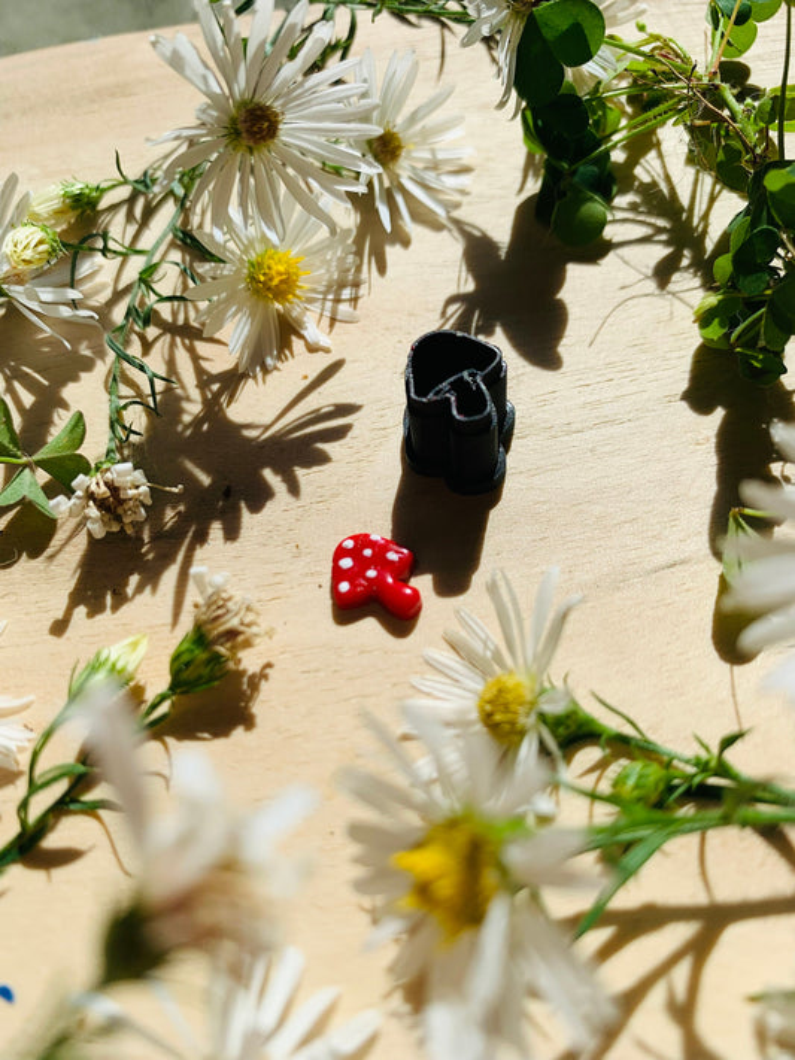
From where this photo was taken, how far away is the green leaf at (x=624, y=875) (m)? 0.156 meters
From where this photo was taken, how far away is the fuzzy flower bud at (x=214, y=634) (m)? 0.182 meters
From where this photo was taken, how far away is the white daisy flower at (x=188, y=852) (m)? 0.128 meters
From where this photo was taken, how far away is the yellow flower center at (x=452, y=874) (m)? 0.147 meters
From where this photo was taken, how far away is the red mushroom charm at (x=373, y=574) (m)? 0.189 meters
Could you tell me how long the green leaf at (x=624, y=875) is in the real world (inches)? 0.5 inches
